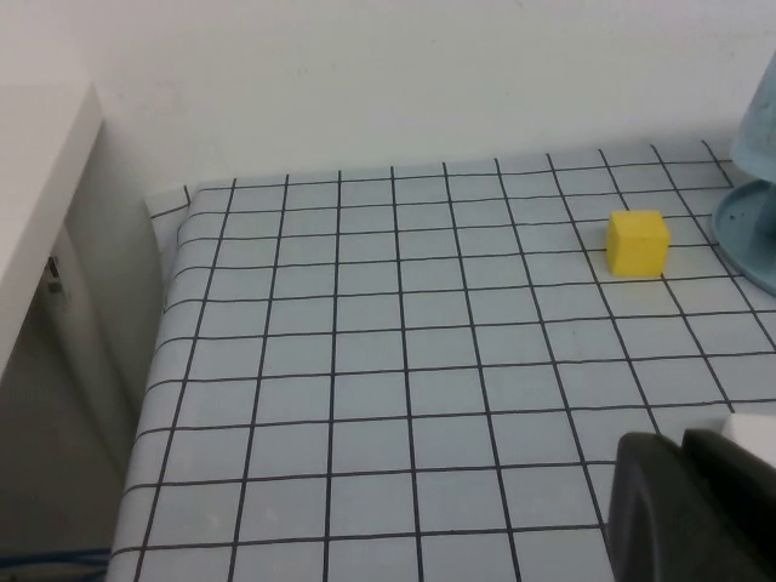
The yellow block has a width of 1.8 in.
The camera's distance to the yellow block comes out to 22.1 in.
